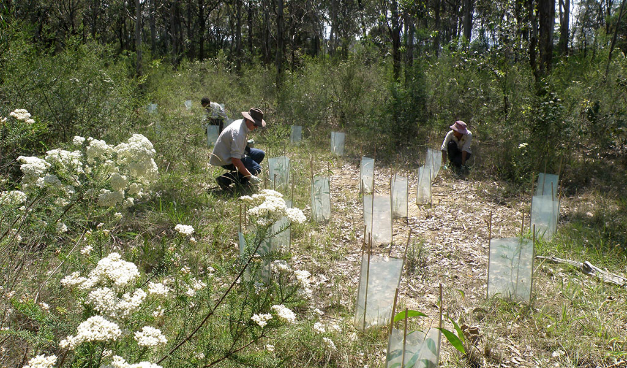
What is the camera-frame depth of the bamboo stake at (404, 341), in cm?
196.1
